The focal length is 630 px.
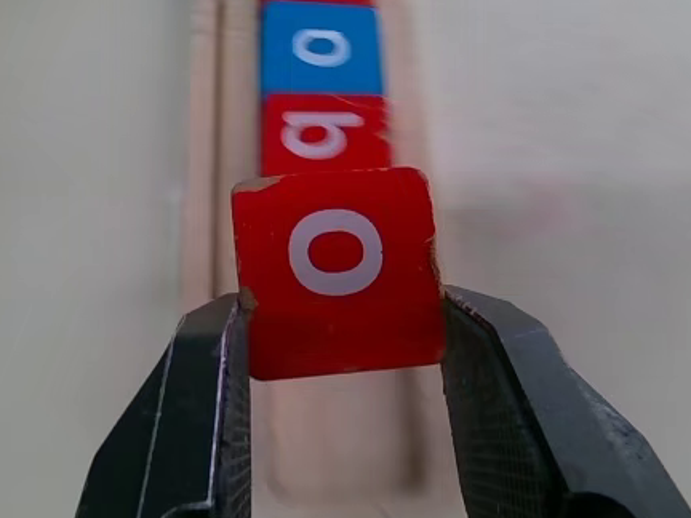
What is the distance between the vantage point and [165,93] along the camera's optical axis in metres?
0.16

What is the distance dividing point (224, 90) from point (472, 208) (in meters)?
0.07

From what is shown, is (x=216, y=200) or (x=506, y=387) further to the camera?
(x=216, y=200)

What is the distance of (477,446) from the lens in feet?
0.27

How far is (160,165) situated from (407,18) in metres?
0.08

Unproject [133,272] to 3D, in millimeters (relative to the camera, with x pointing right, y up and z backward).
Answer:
(-49, -3, -142)

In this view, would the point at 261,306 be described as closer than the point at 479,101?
Yes

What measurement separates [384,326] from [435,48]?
109 millimetres

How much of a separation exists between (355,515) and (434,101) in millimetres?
106

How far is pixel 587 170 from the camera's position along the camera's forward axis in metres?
0.17

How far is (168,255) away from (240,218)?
5.1 cm

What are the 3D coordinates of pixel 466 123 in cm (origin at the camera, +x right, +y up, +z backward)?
(3.1, 3.5, -16.9)

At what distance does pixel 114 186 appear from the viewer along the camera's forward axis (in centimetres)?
15.1

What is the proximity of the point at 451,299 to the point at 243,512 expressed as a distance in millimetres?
44

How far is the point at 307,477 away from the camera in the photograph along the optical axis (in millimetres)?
125

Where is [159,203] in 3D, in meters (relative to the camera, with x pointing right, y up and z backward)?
(-0.045, 0.013, -0.150)

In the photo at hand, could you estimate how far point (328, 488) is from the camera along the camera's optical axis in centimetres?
12.4

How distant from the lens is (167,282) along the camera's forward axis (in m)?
0.14

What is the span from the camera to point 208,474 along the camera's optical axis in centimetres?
5.9

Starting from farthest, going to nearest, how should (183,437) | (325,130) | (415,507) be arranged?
1. (325,130)
2. (415,507)
3. (183,437)

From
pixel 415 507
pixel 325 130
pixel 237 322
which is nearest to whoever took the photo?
pixel 237 322

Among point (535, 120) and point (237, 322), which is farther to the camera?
point (535, 120)

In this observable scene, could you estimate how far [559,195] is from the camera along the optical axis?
0.538 ft
